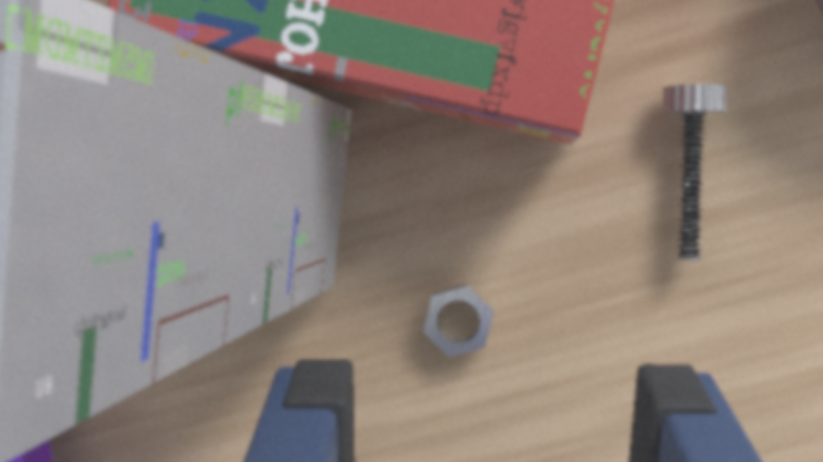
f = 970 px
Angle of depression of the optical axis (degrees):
83
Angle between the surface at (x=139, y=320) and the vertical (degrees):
0
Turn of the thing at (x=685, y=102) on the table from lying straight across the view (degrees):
89
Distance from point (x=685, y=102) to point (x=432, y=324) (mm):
65
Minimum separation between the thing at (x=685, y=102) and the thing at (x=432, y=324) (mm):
38
